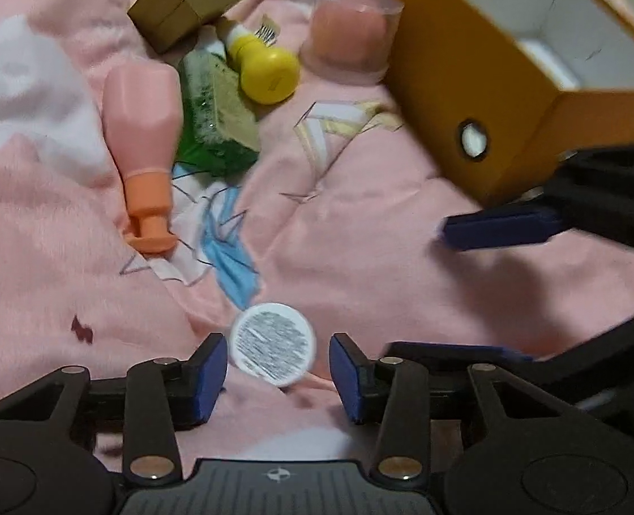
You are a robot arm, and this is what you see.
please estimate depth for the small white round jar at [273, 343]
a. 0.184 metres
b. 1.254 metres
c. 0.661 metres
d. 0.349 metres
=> a. 0.184 metres
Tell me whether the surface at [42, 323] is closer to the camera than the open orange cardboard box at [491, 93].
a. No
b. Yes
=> b. Yes
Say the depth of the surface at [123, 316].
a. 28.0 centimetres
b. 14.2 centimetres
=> b. 14.2 centimetres
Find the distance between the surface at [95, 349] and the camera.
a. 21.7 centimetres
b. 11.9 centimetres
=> b. 11.9 centimetres
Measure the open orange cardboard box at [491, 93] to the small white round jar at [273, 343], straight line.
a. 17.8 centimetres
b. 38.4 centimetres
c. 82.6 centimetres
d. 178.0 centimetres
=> a. 17.8 centimetres
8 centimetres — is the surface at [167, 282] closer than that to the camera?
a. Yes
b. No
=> b. No
